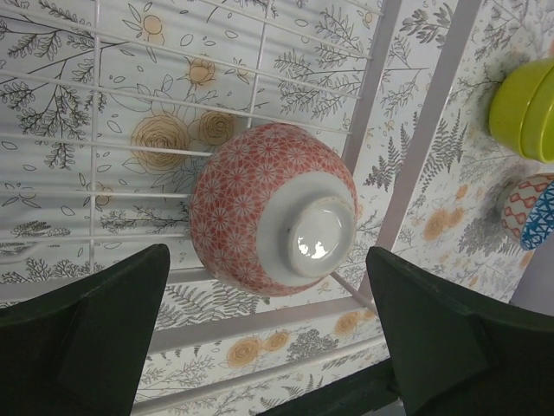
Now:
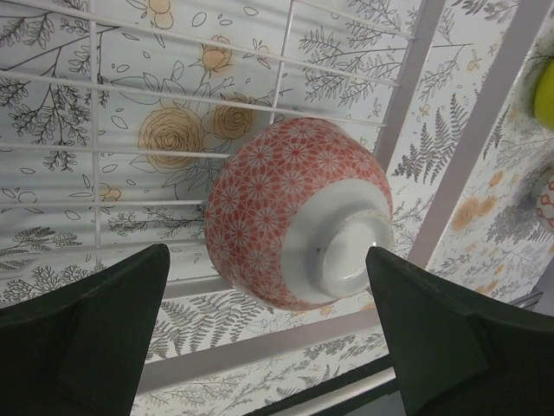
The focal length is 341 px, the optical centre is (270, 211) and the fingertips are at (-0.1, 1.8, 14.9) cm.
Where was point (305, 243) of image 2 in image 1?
[277, 225]
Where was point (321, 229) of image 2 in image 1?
[291, 212]
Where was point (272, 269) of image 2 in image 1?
[248, 250]
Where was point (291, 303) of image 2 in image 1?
[267, 286]
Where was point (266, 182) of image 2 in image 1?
[243, 173]
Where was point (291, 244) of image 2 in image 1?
[265, 227]
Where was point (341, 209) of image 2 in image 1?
[308, 195]
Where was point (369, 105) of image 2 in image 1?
[338, 119]
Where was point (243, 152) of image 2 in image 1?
[224, 151]
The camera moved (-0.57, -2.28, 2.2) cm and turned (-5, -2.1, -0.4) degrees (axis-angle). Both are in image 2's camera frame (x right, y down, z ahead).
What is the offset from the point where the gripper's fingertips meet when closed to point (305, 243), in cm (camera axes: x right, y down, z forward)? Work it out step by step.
Same point in image 1: (277, 225)
Lens distortion: small
Corrected for the turn = (277, 225) rotated by (5, 2.1, 0.4) degrees = (290, 195)
Parallax in y = 195 − 243 = -48 px
Pixels from centre = 195 − 211 = -16 px
Depth = (focal length × move down − pixels from centre × move ahead) ÷ parallax = (341 × (-2.28) − (-16) × 2.2) ÷ (-48) = (-777.48 − (-35.2)) ÷ (-48) = -742.28 ÷ (-48) = 15.5 cm
Right of the camera = (x − centre x) × depth ÷ focal length = (305 − 270) × 15.5 ÷ 341 = 1.6 cm
Down from the camera = (y − centre y) × depth ÷ focal length = (243 − 211) × 15.5 ÷ 341 = 1.5 cm
Offset = (right, down, depth) − fingertips = (1.6, 1.5, 15.5) − (-0.1, 1.8, 14.9) = (1.7, -0.3, 0.6) cm
Between the fingers? maybe
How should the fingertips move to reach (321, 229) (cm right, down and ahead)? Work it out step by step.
Same point in image 1: (291, 212)
Lens distortion: small
Corrected for the turn = (291, 212) rotated by (5, 2.1, 0.4) degrees = (304, 182)
Parallax in y = 182 − 229 = -47 px
Pixels from centre = 182 − 211 = -29 px
Depth = (focal length × move down − pixels from centre × move ahead) ÷ parallax = (341 × (-2.28) − (-29) × 2.2) ÷ (-47) = (-777.48 − (-63.8)) ÷ (-47) = -713.68 ÷ (-47) = 15.2 cm
Right of the camera = (x − centre x) × depth ÷ focal length = (321 − 270) × 15.2 ÷ 341 = 2.3 cm
Down from the camera = (y − centre y) × depth ÷ focal length = (229 − 211) × 15.2 ÷ 341 = 0.8 cm
Offset = (right, down, depth) − fingertips = (2.3, 0.8, 15.2) − (-0.1, 1.8, 14.9) = (2.4, -1.0, 0.3) cm
Between the fingers? maybe
